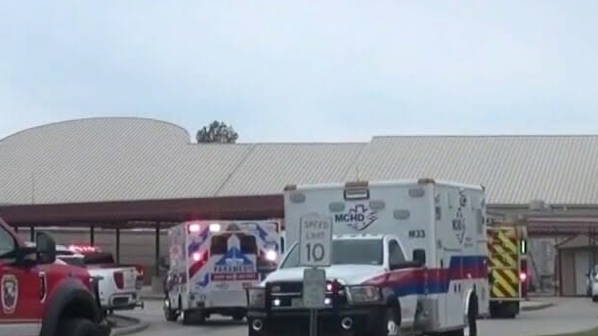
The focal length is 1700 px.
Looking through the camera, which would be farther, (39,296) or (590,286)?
(590,286)

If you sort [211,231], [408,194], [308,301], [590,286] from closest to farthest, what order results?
[308,301], [408,194], [211,231], [590,286]

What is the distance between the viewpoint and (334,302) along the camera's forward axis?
80.6ft

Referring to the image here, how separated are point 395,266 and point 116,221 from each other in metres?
40.5

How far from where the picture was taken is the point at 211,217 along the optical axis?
63.1 meters

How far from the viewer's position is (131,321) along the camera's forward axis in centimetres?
3925

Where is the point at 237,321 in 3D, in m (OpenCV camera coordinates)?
(-1.47, 3.71, 40.86)

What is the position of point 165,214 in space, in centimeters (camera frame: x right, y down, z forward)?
(-487, 169, 6188)

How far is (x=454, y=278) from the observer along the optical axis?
27683mm

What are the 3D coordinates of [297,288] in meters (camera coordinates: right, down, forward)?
(-0.02, 1.75, 24.54)

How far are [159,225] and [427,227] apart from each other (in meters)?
42.9

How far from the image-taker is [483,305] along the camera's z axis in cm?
2973

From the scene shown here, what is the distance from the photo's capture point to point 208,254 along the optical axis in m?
39.2

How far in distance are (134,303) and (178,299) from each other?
3144mm

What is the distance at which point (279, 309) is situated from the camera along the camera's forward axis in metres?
24.4

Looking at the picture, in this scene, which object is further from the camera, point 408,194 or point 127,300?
point 127,300

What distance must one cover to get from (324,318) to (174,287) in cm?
1551

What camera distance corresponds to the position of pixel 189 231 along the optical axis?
3880cm

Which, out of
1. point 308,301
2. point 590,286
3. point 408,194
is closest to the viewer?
point 308,301

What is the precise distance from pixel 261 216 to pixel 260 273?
2501cm

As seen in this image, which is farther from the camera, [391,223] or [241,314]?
[241,314]

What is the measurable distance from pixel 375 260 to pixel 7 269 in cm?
979

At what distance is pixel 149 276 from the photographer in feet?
250
